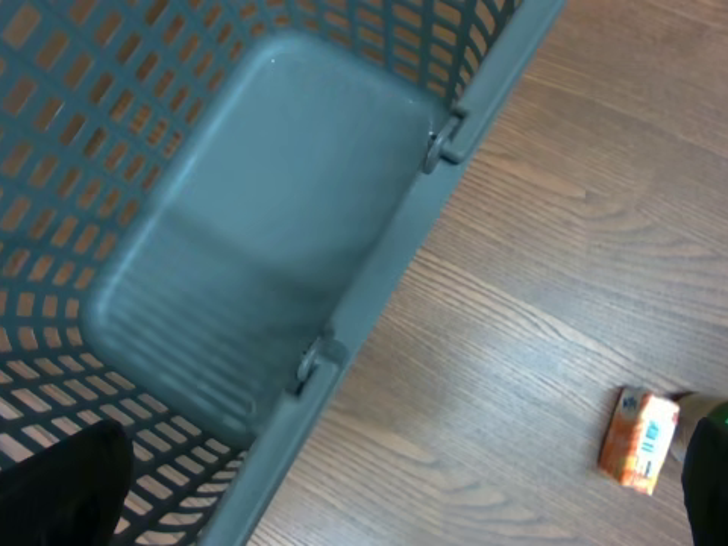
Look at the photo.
Comparing the point at <97, 310> and the point at <367, 319>, the smaller distance from the camera belongs to the point at <367, 319>.
Between the point at <158, 100> and the point at <367, 319>, the distance is 340 mm.
The 3D distance between the point at <539, 466> and the point at <97, 310> comes to 428 mm.
The real-world distance between the point at <176, 70> and the point at <557, 323> is approximately 401 mm.
Looking through the camera, the point at <158, 100> is about 431 mm away.
The point at <176, 70> appears at a camera distance of 429 mm.
